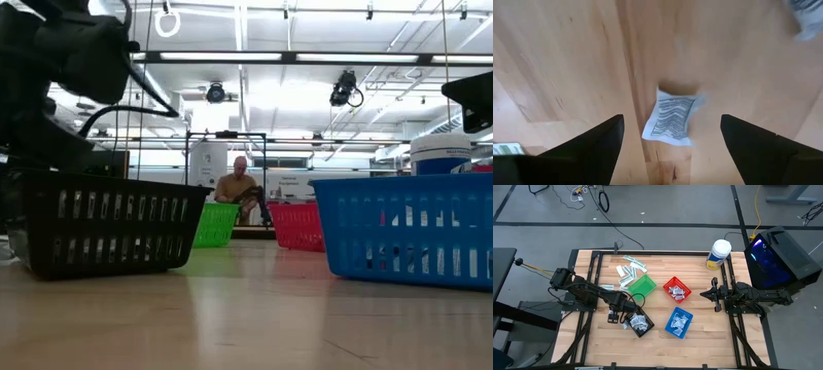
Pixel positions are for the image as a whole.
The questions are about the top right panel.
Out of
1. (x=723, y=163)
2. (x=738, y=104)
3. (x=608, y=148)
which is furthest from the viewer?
(x=723, y=163)

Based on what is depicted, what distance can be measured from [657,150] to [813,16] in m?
0.145

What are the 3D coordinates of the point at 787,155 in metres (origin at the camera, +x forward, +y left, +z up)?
(0.059, -0.046, -0.022)

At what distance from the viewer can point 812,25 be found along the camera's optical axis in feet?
0.299

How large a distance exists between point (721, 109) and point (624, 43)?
3.41 inches

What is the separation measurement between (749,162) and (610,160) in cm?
6.8

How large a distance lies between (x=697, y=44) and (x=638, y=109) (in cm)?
6.5

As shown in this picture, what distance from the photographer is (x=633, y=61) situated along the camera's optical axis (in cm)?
10.8

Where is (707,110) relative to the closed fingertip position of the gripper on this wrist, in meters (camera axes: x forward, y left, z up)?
(0.021, -0.028, 0.006)

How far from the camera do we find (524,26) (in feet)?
0.313

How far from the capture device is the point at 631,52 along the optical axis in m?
0.104

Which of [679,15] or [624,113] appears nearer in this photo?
[679,15]

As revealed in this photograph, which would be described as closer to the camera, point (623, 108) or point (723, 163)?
point (623, 108)

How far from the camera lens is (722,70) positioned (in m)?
0.111

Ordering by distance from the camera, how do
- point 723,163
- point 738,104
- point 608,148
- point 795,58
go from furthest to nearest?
point 723,163, point 738,104, point 795,58, point 608,148

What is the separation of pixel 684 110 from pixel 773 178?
0.233 feet

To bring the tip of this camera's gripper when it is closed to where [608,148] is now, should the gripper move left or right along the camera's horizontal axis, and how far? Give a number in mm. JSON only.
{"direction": "left", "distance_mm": 35}

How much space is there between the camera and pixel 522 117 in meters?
0.134

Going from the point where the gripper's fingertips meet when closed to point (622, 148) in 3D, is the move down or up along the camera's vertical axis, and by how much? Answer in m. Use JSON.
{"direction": "down", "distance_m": 0.033}

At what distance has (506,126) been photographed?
140 mm

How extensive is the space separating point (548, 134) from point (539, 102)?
0.036 metres

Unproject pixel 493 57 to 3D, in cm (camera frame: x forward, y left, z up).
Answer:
(10.6, 10.6, 2.3)

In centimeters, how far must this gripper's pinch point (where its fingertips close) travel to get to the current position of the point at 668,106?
1.7

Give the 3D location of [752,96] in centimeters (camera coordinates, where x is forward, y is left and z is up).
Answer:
(12.3, -6.9, -0.2)

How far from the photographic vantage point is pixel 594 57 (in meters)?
0.107

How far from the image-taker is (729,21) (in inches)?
3.70

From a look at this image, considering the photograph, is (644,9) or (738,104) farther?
(738,104)
